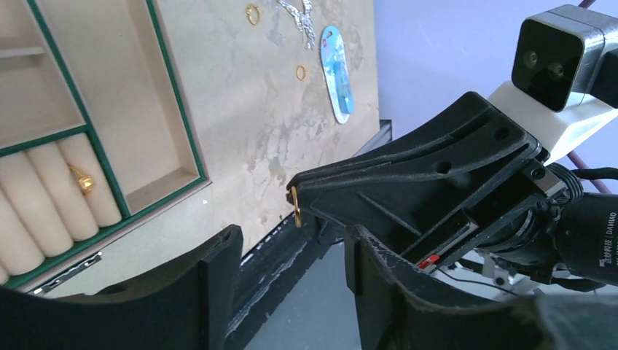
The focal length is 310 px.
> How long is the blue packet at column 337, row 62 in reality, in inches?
6.7 in.
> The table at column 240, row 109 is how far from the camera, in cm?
36.6 cm.
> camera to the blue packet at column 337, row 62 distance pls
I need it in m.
0.535 m.
